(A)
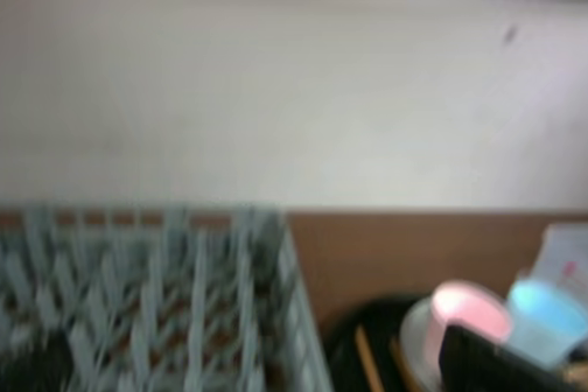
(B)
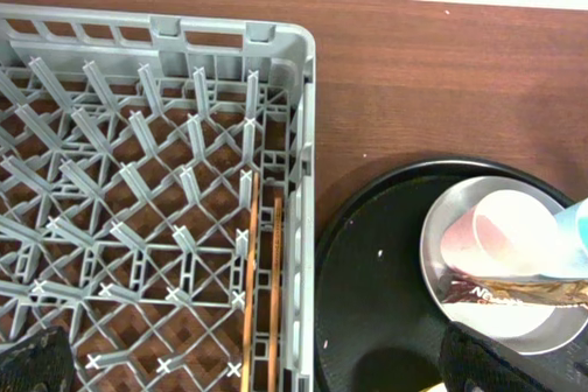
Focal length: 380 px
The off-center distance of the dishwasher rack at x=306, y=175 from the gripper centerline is 42 millimeters to the right.
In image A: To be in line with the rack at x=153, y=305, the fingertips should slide 121 millimeters to the left.
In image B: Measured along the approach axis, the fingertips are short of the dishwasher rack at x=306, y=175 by 238 millimeters.
